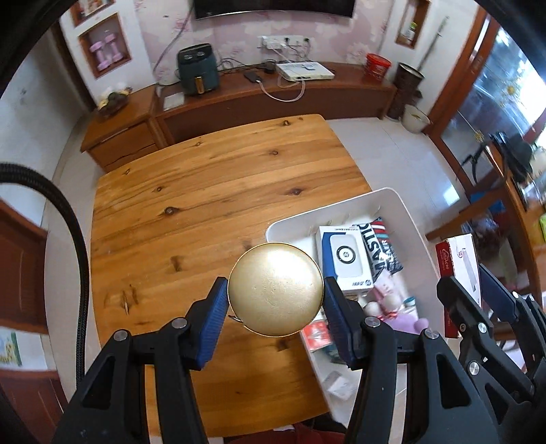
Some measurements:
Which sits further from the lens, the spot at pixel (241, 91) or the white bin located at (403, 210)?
The spot at pixel (241, 91) is the more distant one.
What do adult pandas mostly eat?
Giant pandas mostly eat bamboo.
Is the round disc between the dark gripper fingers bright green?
No, the disc is a pale cream or gold colour.
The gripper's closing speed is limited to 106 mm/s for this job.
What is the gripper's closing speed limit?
106 mm/s
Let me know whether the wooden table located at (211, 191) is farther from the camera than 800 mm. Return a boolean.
false
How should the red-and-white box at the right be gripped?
Gently by its sides, without crushing it.
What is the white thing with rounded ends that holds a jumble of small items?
A white bin or tub.
